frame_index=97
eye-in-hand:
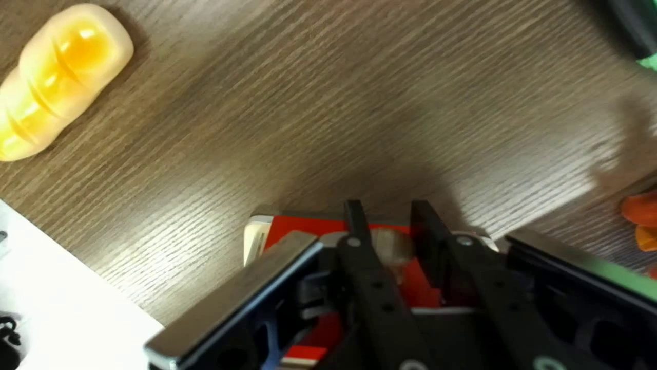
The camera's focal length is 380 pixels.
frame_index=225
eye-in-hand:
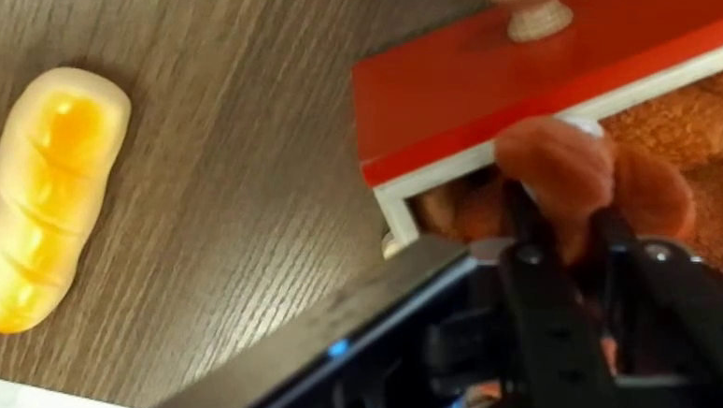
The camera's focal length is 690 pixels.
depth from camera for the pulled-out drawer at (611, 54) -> 0.151 metres
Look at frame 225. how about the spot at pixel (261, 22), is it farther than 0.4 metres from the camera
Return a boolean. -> false
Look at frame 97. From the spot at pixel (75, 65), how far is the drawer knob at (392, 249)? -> 0.163 metres
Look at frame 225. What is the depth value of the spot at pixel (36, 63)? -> 0.233 metres
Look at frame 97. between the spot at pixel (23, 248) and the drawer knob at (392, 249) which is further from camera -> the spot at pixel (23, 248)
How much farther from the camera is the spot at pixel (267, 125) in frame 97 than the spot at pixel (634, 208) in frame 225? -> 0.049 metres
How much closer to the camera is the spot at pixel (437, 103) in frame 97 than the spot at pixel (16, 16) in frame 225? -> 0.037 metres
